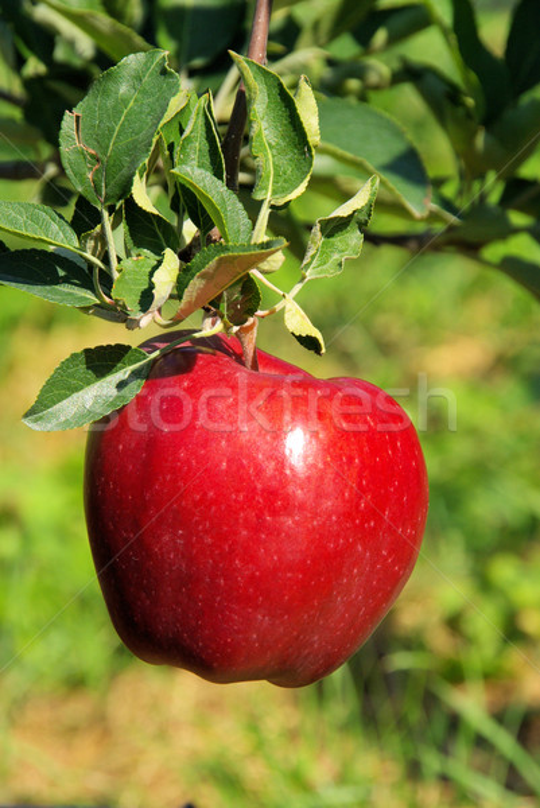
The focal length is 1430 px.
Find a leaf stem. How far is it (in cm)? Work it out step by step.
Pixel: (186, 340)
Opposite edges: (142, 362), (222, 325)
Span in pixels = √((222 − 142)² + (362 − 325)²) = 88 px
True span ≈ 2.0 cm
Depth = focal length × true span ÷ span in pixels = 1430 × 2.0 ÷ 88 = 32.5 cm
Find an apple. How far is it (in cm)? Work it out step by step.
Pixel: (252, 513)
Opposite edges: (85, 481), (416, 548)
Span in pixels = √((416 − 85)² + (548 − 481)²) = 338 px
True span ≈ 8.6 cm
Depth = focal length × true span ÷ span in pixels = 1430 × 8.6 ÷ 338 = 36.4 cm
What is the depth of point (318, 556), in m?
0.361
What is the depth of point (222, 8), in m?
0.456
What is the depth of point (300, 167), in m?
0.330
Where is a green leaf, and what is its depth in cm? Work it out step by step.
Pixel: (116, 127)
Opposite edges: (81, 193), (158, 50)
Span in pixels = √((158 − 81)² + (193 − 50)²) = 162 px
True span ≈ 3.6 cm
Depth = focal length × true span ÷ span in pixels = 1430 × 3.6 ÷ 162 = 31.8 cm
